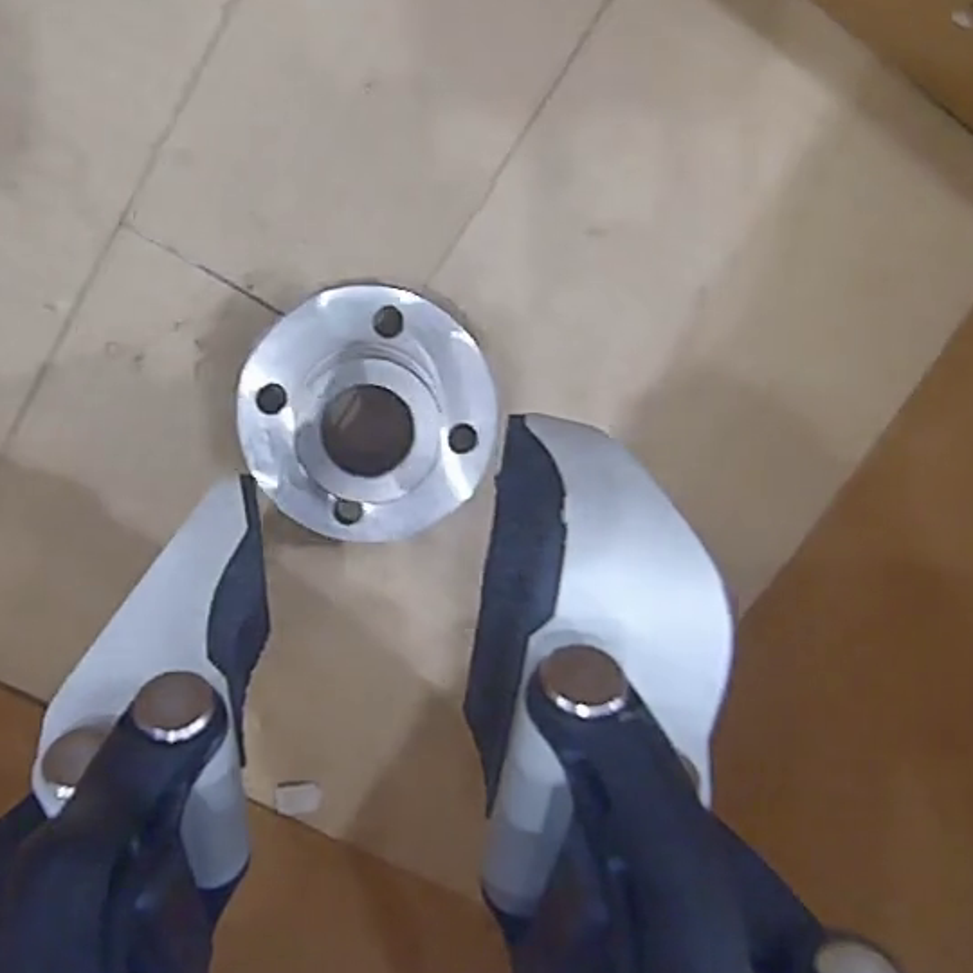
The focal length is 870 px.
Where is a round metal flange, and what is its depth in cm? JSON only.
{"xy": [370, 411], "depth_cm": 17.6}
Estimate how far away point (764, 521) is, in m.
0.207
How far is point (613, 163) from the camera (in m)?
0.179
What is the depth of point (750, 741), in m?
0.192
